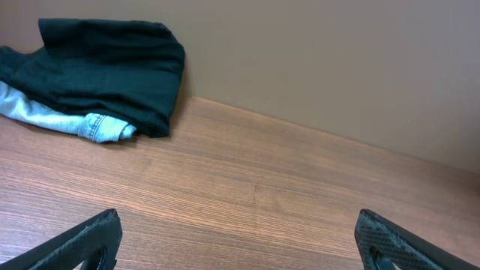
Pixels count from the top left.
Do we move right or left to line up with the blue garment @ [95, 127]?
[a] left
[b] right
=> a
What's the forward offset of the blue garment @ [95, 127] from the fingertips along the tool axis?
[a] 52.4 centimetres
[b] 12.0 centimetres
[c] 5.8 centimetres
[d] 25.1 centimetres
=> d
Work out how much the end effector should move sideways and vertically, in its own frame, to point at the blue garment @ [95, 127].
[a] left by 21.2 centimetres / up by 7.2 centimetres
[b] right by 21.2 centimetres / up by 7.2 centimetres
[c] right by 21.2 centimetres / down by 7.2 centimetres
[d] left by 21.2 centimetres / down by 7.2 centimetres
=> d
